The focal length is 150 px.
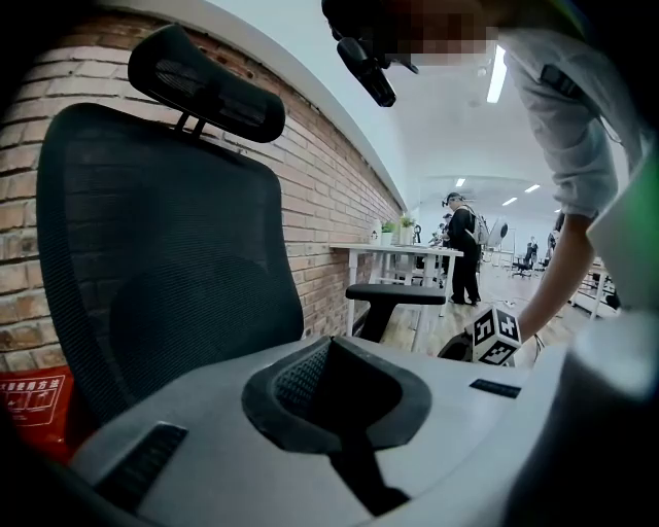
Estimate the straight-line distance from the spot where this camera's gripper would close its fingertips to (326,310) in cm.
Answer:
87.0

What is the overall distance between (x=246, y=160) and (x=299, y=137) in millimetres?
368

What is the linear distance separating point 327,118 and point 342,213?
0.613 m

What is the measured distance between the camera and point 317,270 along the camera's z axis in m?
0.821

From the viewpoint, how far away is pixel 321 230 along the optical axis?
81.8 cm

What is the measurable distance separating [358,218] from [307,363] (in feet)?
4.012

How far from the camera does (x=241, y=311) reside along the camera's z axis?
0.307m

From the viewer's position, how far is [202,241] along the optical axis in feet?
0.871

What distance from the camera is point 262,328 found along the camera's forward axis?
13.42 inches

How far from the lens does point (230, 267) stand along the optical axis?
310mm

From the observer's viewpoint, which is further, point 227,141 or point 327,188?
point 327,188

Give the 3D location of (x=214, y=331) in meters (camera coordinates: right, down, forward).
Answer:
(-0.217, 0.142, 0.246)

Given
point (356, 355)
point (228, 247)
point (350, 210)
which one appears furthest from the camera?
point (350, 210)

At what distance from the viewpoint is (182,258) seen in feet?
0.740

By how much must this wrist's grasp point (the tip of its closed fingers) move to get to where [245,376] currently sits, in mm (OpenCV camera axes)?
(-43, -3, -57)

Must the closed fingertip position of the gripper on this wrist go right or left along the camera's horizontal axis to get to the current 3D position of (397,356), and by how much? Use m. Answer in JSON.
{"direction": "right", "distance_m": 0.029}

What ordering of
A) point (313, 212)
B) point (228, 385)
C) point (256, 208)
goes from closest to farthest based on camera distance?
point (228, 385), point (256, 208), point (313, 212)

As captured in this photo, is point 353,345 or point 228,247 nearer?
point 353,345

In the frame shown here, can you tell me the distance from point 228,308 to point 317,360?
285 mm

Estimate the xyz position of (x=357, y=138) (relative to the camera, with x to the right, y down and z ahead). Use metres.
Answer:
(0.228, -0.881, 0.951)

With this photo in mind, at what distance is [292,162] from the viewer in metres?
0.606

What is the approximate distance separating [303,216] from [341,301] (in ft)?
2.188

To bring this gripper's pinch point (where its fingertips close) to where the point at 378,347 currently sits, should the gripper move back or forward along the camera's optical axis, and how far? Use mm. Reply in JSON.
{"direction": "back", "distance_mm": 27}

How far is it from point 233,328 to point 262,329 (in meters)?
0.075

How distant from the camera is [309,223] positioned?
0.733 metres

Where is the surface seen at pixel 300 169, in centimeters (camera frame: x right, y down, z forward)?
(-12.0, -41.0, 64.5)

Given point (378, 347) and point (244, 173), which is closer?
point (378, 347)
